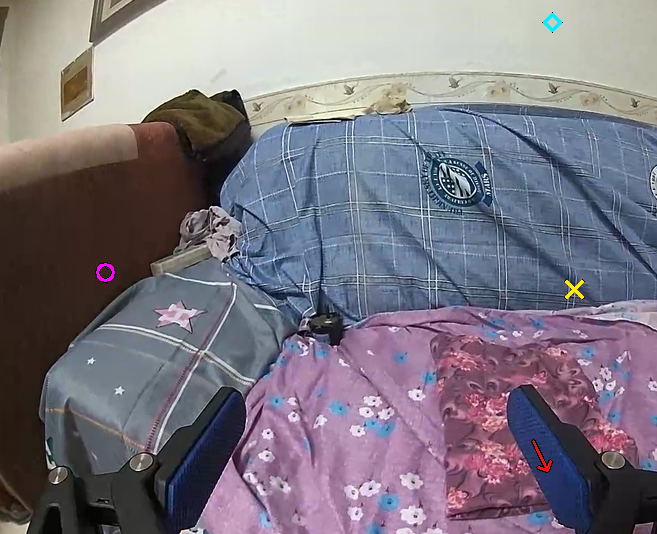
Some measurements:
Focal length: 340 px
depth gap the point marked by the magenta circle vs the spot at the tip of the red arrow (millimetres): 600
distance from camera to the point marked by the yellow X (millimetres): 685
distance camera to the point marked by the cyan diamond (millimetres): 655
